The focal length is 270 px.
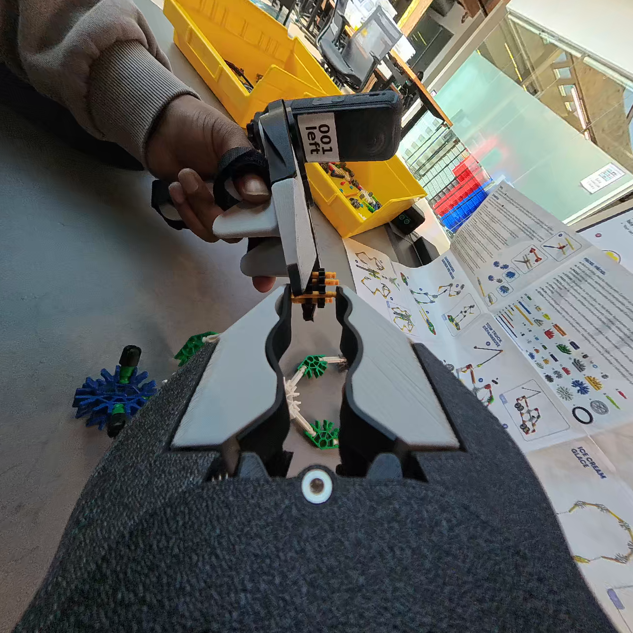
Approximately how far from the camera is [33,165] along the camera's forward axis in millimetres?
204

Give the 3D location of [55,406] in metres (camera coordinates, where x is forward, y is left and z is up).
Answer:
(0.146, 0.144, -0.049)

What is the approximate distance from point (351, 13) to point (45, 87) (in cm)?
502.6

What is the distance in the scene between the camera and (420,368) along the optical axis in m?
0.085

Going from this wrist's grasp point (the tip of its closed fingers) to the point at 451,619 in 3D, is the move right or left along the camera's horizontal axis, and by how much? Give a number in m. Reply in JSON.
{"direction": "right", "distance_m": 0.019}

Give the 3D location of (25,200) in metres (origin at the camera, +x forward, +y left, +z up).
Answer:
(0.188, 0.206, 0.082)

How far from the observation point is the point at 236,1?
17.99 inches

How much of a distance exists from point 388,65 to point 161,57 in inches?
151.96

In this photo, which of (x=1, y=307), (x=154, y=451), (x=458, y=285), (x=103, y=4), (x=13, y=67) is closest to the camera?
(x=154, y=451)

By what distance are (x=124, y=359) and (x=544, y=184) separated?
15.785 ft

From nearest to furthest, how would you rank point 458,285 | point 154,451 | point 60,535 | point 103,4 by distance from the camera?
1. point 154,451
2. point 60,535
3. point 103,4
4. point 458,285

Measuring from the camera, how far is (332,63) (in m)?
2.772

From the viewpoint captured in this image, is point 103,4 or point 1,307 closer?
point 1,307

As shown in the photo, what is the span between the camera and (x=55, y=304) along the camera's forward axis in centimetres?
16.9

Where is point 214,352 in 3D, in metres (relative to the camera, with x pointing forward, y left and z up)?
(0.090, 0.035, -0.012)

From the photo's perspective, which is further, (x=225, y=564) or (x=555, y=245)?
(x=555, y=245)

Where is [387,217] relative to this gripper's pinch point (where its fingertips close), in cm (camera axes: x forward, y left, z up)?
(39.2, -14.5, 18.9)

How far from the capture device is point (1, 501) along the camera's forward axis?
120mm

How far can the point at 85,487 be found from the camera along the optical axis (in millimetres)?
136

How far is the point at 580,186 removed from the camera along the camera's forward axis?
3.142m

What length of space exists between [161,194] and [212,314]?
0.101m

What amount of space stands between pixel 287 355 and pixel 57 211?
21.3cm

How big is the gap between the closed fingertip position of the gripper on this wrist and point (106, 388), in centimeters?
13.0

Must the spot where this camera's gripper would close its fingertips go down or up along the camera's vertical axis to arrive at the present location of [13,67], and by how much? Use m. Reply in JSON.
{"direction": "up", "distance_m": 0.171}

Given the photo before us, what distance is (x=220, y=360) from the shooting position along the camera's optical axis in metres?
0.087

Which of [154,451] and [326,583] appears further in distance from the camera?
[154,451]

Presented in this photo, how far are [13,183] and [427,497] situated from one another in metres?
0.303
